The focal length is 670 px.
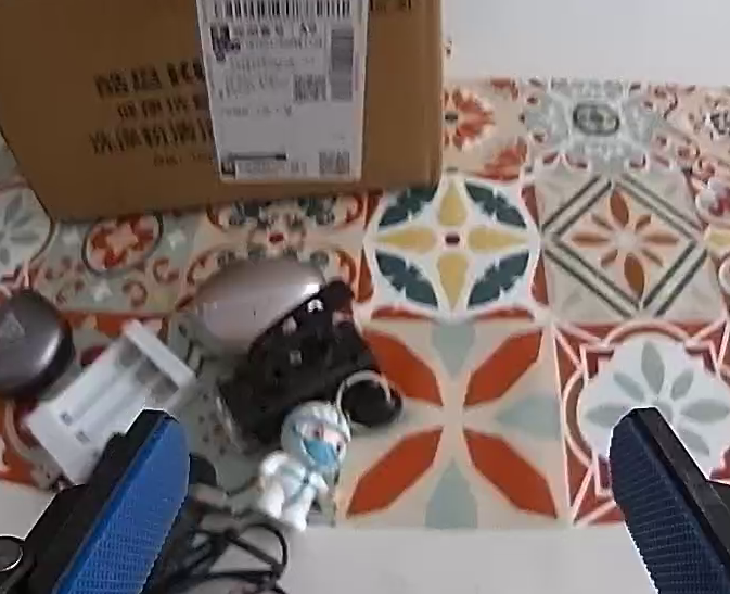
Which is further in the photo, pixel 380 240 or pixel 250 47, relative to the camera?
pixel 380 240

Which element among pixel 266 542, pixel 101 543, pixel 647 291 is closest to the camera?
pixel 101 543

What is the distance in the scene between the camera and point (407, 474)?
0.270 meters

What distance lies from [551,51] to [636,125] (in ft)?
0.308

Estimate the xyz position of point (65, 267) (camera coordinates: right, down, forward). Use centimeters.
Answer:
(-17.2, -1.4, 35.7)

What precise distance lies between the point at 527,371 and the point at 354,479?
0.090 metres

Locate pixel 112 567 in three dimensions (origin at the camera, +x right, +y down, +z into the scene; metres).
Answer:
(-0.036, 0.039, 0.085)

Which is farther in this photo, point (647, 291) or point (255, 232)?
point (255, 232)

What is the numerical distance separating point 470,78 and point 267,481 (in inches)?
11.77

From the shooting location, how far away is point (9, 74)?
11.13 inches

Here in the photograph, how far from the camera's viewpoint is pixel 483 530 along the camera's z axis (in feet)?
0.826

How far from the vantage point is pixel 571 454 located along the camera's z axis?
0.875ft

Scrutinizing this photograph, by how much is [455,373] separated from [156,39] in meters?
0.201

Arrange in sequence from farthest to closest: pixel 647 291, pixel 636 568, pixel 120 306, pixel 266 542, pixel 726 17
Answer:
pixel 726 17
pixel 120 306
pixel 647 291
pixel 266 542
pixel 636 568

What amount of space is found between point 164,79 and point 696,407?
287mm

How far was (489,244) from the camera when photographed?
0.339 metres

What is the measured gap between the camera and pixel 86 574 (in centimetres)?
7.7

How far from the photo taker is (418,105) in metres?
0.315

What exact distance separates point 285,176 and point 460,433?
0.531 ft

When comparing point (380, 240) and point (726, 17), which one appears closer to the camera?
point (380, 240)

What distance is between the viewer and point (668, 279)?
31.4 cm

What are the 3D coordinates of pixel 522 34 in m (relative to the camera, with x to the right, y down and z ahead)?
(0.115, -0.193, 0.457)

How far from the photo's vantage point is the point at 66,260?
360 mm
